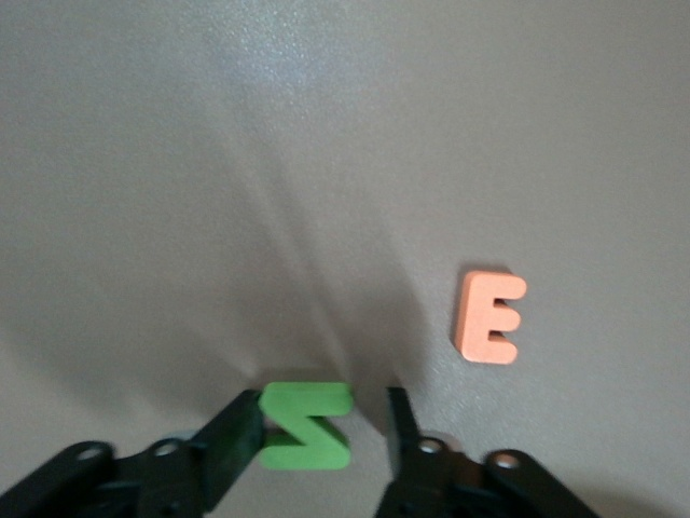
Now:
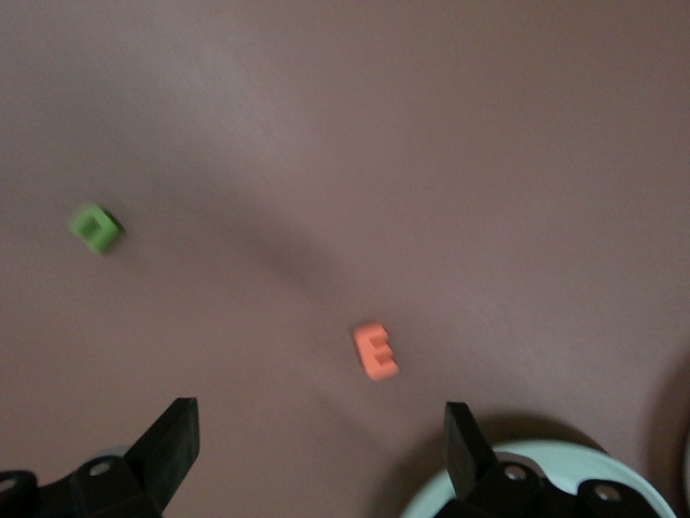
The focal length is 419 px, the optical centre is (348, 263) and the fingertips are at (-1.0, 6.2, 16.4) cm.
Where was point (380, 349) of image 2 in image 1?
[502, 315]
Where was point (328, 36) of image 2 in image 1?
out of view
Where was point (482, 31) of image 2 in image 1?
out of view
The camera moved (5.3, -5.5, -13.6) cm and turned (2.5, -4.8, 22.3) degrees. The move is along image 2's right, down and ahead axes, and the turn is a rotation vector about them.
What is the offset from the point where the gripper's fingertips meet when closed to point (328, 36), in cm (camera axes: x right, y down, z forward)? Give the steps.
Same point in image 1: out of view, so can't triangulate
Depth ≈ 26.7 cm
Right of the camera = (x - centre x) × depth / focal length = (328 - 348) × 26.7 / 419 = -1.3 cm
Down from the camera = (y - centre y) × depth / focal length = (36 - 263) × 26.7 / 419 = -14.5 cm
From the fingertips = (right, down, depth) - fingertips = (-1.3, -14.5, 26.7) - (-1.0, 6.2, 16.4) = (-0.3, -20.7, 10.3) cm
Between the fingers? no
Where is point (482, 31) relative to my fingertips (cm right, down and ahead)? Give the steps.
Same point in image 1: out of view, so can't triangulate
Depth ≈ 26.8 cm
Right of the camera ≈ 8.7 cm
Down from the camera ≈ -15.0 cm
From the fingertips = (right, down, depth) - fingertips = (8.7, -15.0, 26.8) - (-1.0, 6.2, 16.4) = (9.7, -21.2, 10.4) cm
Between the fingers? no
